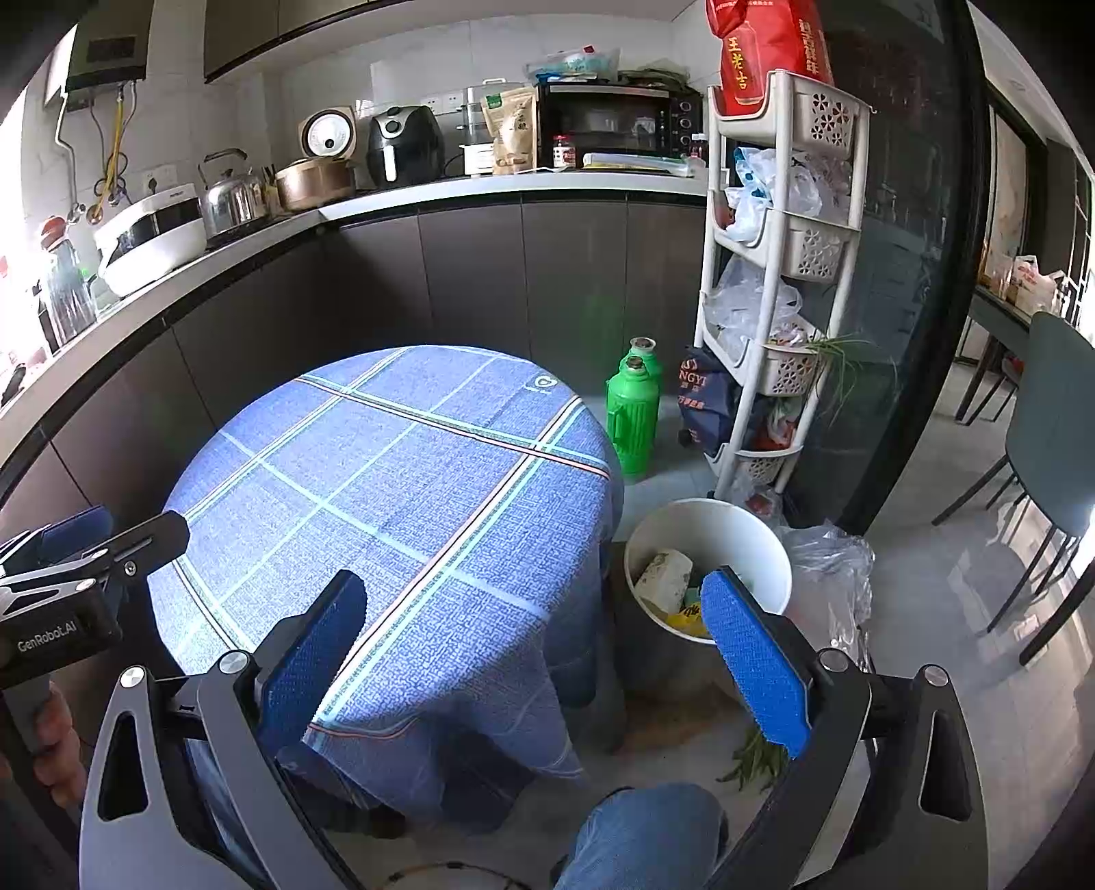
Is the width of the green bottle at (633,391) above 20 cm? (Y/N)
N
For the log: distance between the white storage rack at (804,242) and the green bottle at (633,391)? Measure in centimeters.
54.7 cm
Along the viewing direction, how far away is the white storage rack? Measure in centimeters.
59.7 cm
